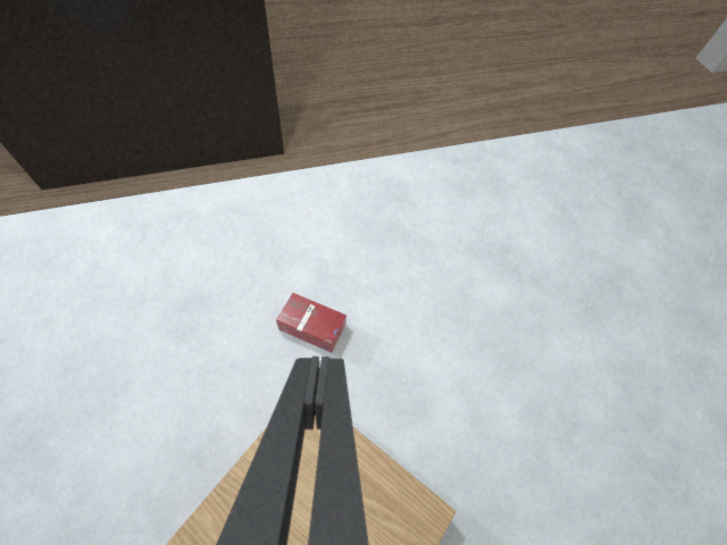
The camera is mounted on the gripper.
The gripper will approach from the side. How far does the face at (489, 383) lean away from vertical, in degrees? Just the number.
90
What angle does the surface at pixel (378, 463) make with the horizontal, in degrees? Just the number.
0
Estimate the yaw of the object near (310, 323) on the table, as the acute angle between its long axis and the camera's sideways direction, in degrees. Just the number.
23
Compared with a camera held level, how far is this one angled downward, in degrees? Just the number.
58
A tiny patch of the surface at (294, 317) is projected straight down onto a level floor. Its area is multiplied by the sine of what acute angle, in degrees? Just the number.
90
